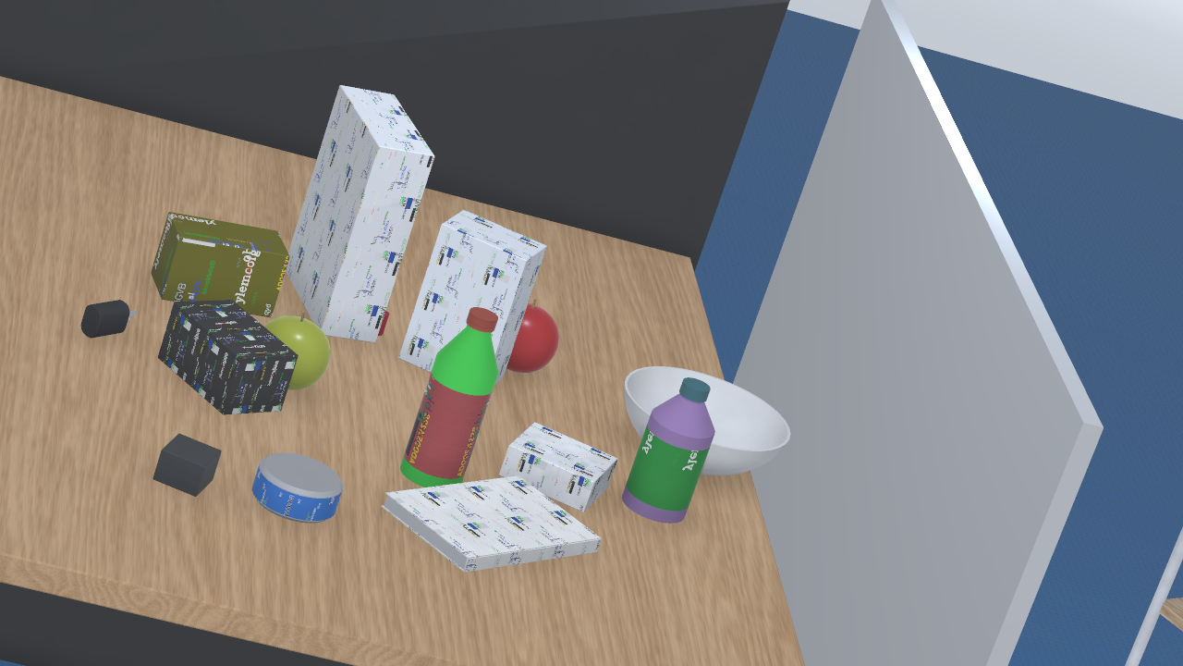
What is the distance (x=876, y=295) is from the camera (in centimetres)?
419.7

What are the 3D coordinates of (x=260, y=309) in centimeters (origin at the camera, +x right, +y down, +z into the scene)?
(-35.9, -2.5, 405.9)

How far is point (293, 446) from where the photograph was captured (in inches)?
149.19

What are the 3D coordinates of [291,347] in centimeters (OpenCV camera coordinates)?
(-30.9, 1.5, 386.6)

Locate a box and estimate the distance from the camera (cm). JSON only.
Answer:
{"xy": [358, 213], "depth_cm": 401.4}

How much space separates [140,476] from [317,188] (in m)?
0.61

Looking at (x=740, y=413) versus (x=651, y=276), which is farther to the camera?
(x=651, y=276)

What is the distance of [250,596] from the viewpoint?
3466 millimetres

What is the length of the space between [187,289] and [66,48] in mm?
563

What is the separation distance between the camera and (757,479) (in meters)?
4.50

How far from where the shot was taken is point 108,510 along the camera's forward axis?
353.5 cm

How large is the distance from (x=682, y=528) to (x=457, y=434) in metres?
0.28

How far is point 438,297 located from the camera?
4.04 m

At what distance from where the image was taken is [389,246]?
404.4 centimetres

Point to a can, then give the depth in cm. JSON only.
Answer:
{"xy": [297, 487], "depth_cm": 362.2}

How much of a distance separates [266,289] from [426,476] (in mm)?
370

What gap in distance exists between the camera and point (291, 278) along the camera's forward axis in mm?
4175

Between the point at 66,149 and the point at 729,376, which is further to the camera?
the point at 729,376

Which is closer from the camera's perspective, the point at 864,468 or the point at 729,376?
the point at 864,468
